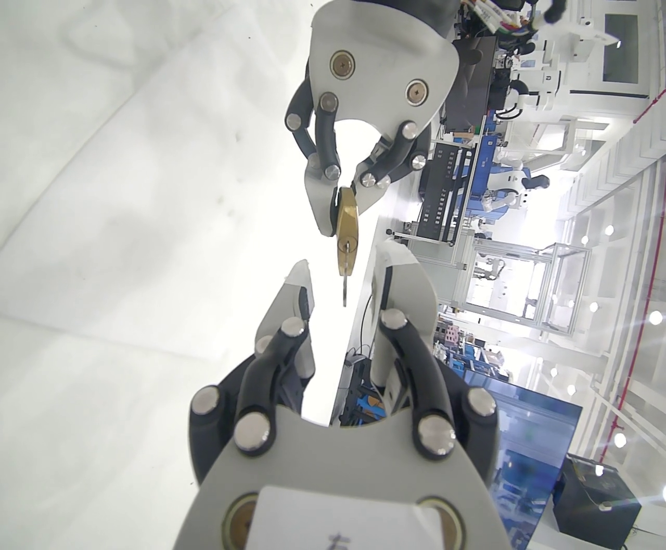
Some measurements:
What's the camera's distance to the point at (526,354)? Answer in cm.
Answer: 552 centimeters.
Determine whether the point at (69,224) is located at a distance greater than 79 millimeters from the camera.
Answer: Yes.
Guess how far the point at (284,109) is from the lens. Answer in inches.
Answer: 11 inches.
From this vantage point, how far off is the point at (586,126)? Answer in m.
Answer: 5.21 meters.
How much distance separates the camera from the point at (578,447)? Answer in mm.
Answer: 4342 millimeters.
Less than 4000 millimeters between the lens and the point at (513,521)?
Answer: Yes.
